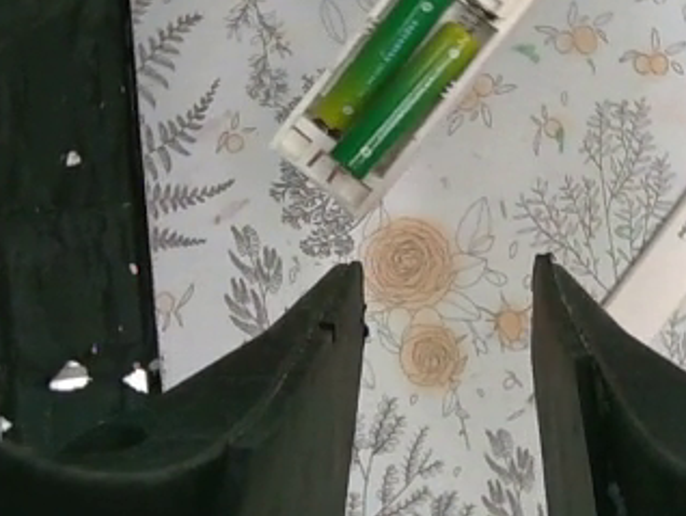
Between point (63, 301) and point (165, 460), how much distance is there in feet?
1.06

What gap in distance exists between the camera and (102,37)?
0.37m

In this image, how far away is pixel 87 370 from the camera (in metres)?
0.38

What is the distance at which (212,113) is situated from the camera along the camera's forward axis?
1.203 feet

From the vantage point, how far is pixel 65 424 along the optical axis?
37.9 cm

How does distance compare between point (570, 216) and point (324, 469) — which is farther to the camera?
point (570, 216)

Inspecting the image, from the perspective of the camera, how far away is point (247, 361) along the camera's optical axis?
10.2 centimetres

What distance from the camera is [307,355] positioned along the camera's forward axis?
0.10 meters

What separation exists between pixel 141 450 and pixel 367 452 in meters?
0.31

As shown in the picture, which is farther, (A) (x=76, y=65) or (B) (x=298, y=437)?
(A) (x=76, y=65)

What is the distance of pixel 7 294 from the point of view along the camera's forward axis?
14.69 inches

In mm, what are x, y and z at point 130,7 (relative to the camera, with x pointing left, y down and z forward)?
(89, -106, 363)

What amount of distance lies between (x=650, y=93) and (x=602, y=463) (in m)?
0.33

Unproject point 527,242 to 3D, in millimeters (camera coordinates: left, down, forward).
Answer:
(-82, -7, 372)

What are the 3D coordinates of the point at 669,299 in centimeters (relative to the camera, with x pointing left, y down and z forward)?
(-14.7, 1.9, 37.1)

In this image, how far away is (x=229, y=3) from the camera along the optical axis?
1.192 feet

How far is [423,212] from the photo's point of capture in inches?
14.60

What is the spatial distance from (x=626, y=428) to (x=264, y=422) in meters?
0.03

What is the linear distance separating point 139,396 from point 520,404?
164mm

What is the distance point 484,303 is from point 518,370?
34mm

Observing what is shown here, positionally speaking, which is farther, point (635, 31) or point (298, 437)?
point (635, 31)
